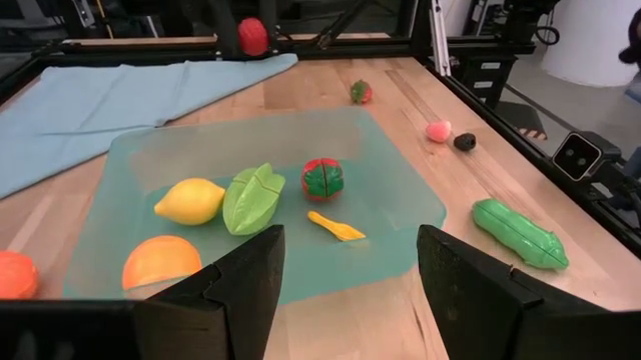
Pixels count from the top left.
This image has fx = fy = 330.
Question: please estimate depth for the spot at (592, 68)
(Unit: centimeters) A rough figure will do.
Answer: About 274cm

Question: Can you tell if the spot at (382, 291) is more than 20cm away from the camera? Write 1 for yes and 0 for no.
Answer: 1

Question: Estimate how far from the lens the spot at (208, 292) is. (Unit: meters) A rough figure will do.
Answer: About 0.06m

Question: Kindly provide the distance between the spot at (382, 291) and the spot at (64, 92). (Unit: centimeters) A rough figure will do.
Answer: About 56cm

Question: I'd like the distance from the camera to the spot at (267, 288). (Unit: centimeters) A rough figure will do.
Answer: About 8cm

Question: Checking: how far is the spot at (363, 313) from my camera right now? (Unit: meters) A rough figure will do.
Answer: About 0.24m

